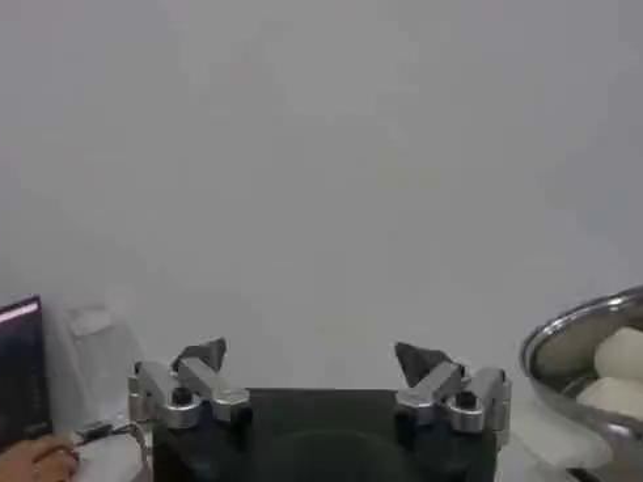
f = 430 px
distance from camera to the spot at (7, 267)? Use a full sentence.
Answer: The distance between the camera and the spot at (7, 267) comes out to 774 mm.
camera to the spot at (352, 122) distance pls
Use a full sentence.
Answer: The camera sees the spot at (352, 122) at a depth of 672 mm.
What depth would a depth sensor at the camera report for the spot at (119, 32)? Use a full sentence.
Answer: Along the camera's viewing axis, the spot at (119, 32) is 700 mm out.
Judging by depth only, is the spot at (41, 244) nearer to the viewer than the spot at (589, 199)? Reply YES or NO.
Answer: NO.
